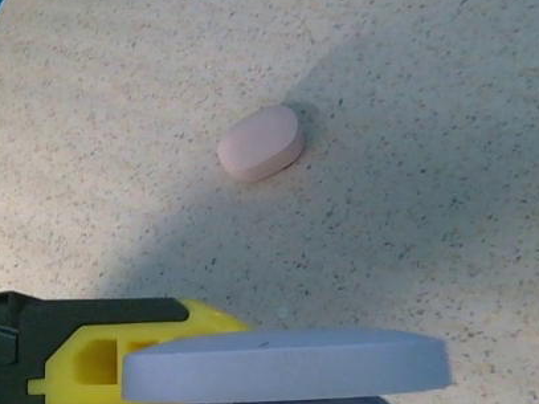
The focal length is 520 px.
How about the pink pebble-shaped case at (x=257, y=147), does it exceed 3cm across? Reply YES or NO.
YES
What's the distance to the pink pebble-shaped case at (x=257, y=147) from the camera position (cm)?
about 34.7cm
